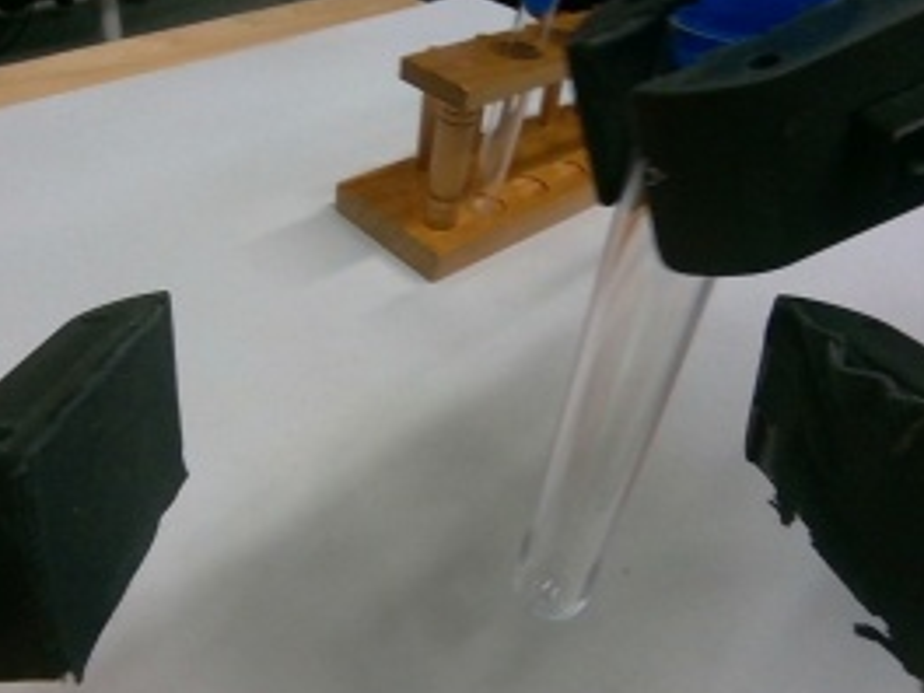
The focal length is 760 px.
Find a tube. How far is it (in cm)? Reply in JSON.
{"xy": [607, 400], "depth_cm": 10.5}
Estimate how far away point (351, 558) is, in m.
0.217
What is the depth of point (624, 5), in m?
0.091
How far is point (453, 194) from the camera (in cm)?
31.5
